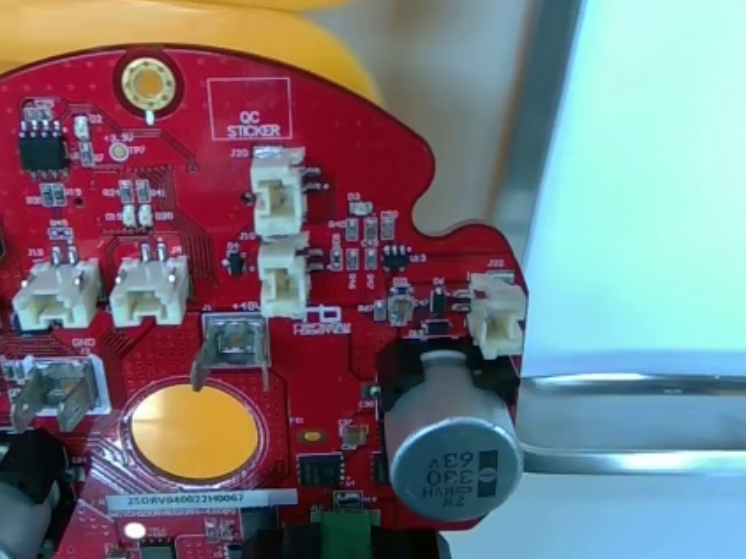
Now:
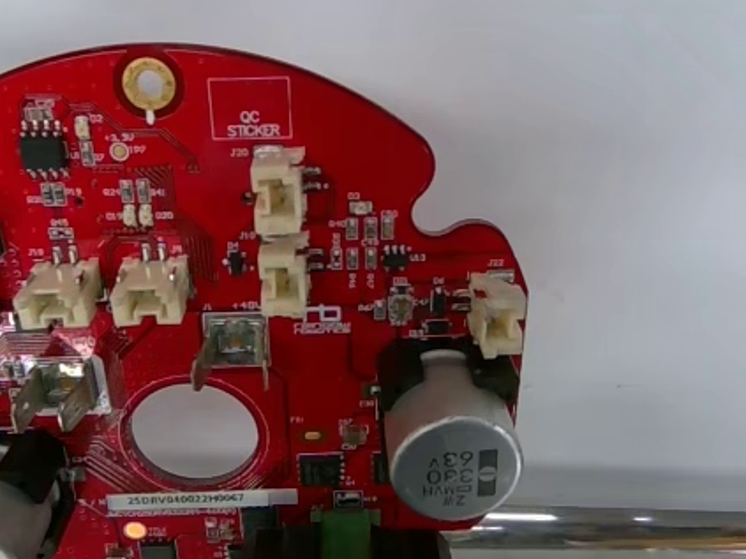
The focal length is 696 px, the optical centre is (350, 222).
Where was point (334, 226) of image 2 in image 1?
moved
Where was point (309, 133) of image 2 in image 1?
moved
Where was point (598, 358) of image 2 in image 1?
out of view
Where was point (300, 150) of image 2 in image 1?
moved
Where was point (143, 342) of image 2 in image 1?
moved
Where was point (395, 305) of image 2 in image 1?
moved
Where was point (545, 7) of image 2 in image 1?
out of view
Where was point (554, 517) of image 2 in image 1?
out of view
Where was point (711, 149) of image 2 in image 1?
out of view
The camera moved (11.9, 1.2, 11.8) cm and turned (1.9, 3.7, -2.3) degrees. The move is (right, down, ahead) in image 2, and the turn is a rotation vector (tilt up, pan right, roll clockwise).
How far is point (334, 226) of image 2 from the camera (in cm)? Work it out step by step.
Same point in image 1: it moved, so can't triangulate
Depth by eye ≈ 11.1 cm
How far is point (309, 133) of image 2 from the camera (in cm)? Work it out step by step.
Same point in image 1: it moved, so can't triangulate
Depth by eye ≈ 10.4 cm
